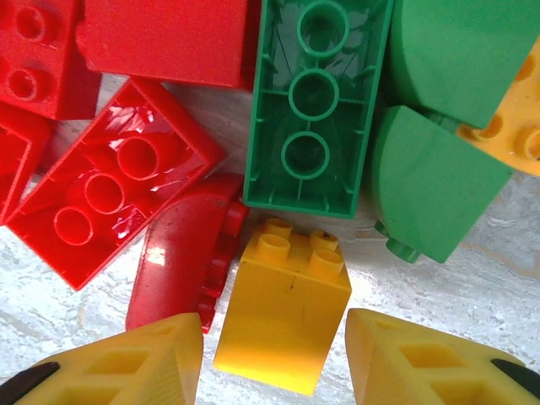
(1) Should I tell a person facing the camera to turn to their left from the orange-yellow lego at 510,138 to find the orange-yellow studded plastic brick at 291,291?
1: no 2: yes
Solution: 1
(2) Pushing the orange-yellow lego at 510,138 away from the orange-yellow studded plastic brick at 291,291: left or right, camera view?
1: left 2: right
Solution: 2
